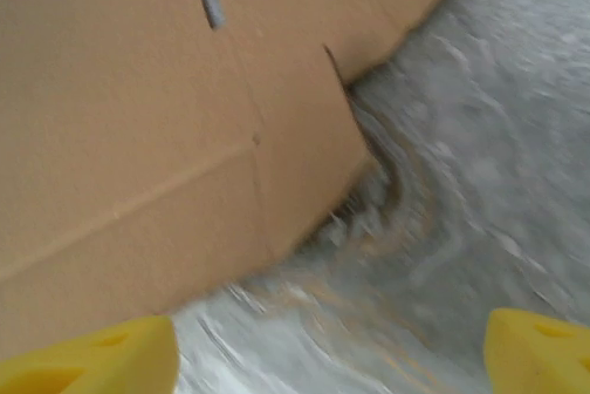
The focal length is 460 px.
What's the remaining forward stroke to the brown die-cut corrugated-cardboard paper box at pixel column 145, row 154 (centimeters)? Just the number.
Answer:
9.7
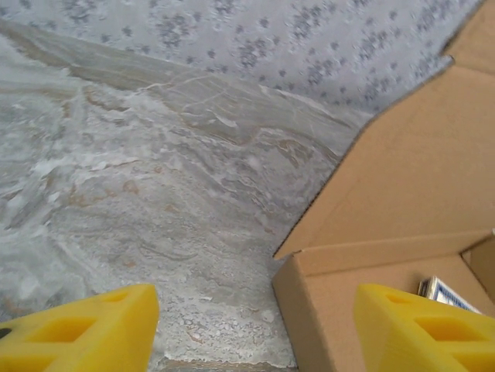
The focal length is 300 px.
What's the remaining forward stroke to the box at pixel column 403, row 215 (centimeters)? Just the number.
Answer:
13.7
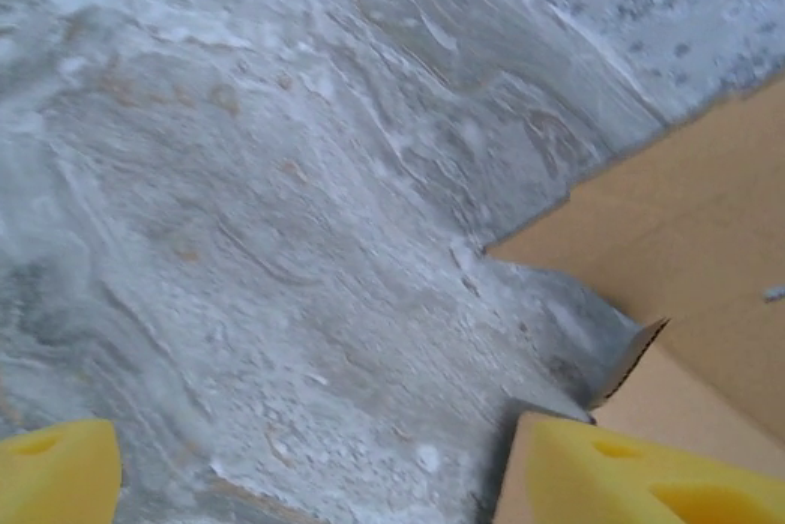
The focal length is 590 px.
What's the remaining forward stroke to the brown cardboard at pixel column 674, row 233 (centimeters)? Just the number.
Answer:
13.5
